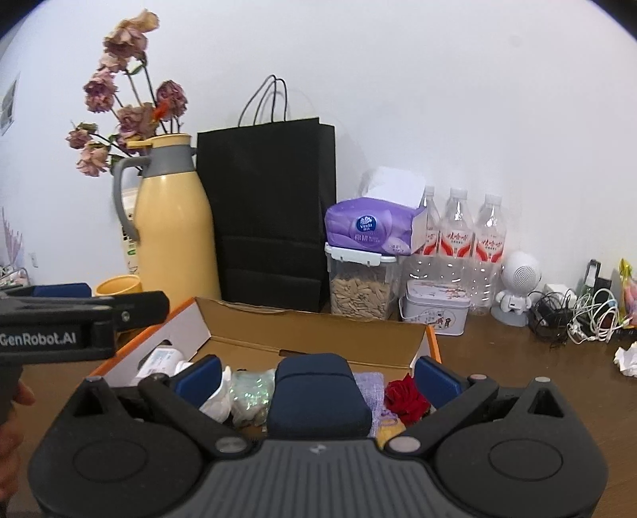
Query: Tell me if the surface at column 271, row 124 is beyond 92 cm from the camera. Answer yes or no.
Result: No
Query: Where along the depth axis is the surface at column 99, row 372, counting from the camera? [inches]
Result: The camera sees the surface at column 99, row 372 at a depth of 9.3 in.
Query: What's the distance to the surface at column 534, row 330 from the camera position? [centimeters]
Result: In this image, the depth of the surface at column 534, row 330 is roughly 44.4 cm.
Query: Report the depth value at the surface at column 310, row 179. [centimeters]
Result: The camera sees the surface at column 310, row 179 at a depth of 43.8 cm.
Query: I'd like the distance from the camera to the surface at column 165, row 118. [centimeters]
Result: The surface at column 165, row 118 sits 38.5 cm from the camera.
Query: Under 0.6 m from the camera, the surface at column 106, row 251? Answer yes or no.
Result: No
